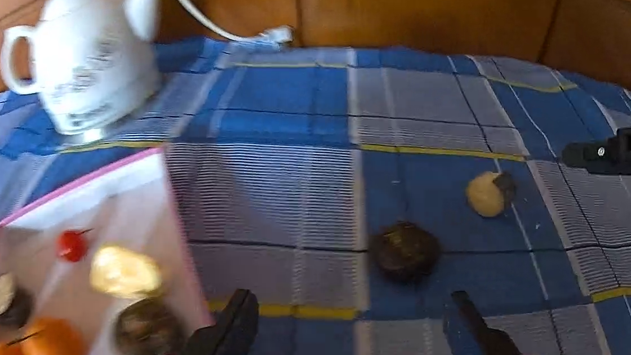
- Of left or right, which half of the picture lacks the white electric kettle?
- right
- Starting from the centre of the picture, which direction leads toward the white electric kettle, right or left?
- left
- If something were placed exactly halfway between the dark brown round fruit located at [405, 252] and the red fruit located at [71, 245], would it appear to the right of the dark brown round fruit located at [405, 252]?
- no
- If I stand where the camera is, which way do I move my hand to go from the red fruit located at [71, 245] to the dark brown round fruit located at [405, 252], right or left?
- right
